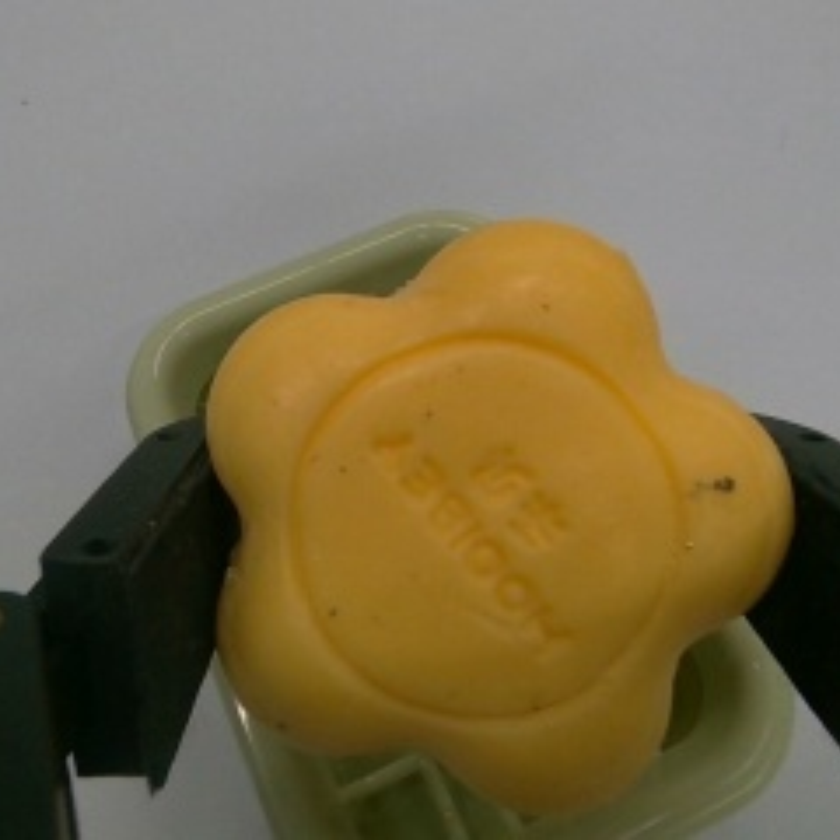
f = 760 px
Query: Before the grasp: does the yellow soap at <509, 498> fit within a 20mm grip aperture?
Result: nope
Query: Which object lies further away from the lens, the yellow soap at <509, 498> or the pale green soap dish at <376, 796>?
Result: pale green soap dish
